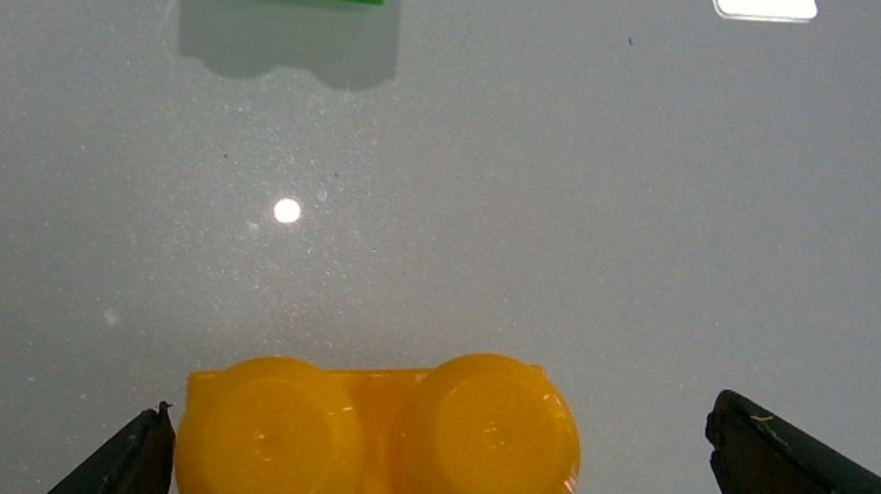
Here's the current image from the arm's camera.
**Question:** What up/down adjustment of the end effector, in its own frame, centers it on the yellow block at <372, 458>, in cm? Just the number. Count up as positive.
**Answer:** -0.6

**Question:** How far is the yellow block at <372, 458> laterally from where the fingertips are, in cm? Just the number. Use signs: + is right.
**Answer:** -0.8

